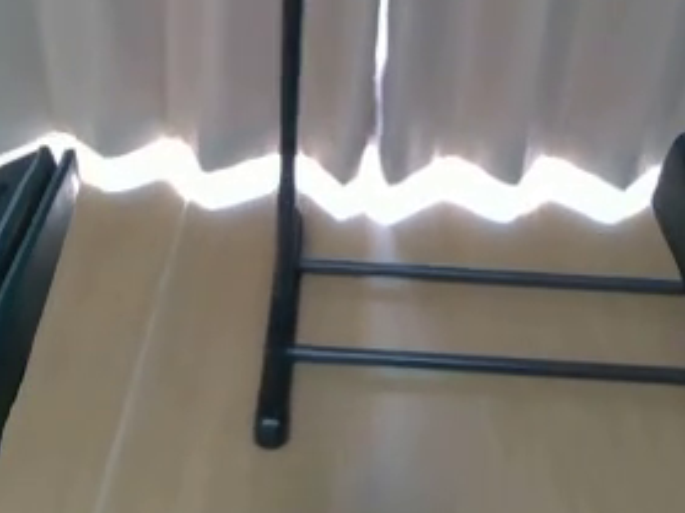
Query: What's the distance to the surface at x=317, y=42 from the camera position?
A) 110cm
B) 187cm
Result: A
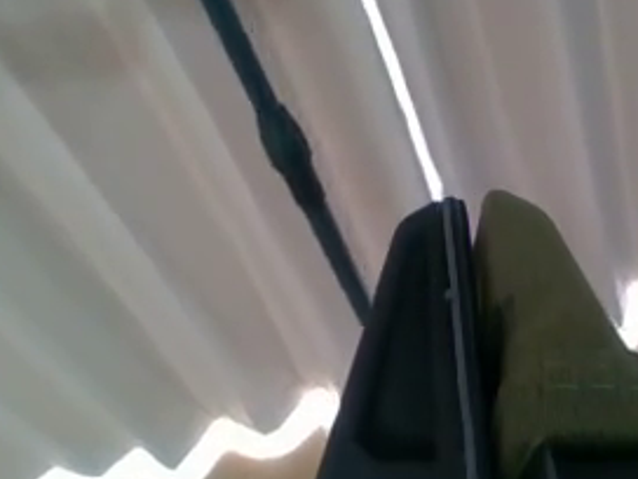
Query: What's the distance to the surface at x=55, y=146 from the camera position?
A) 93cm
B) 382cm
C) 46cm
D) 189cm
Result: A
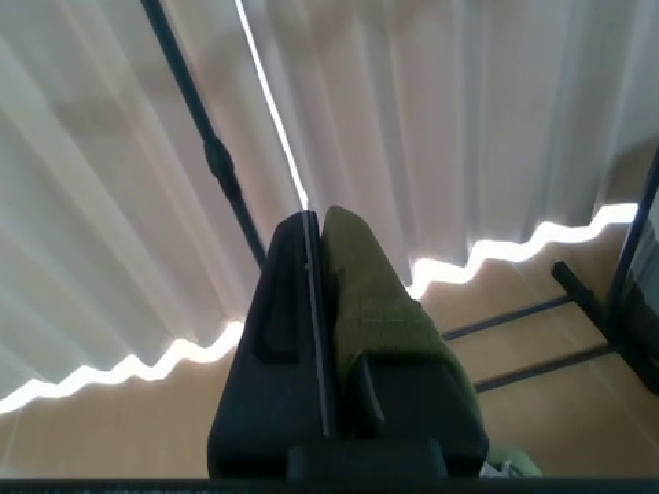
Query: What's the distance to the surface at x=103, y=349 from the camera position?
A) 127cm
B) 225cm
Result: A
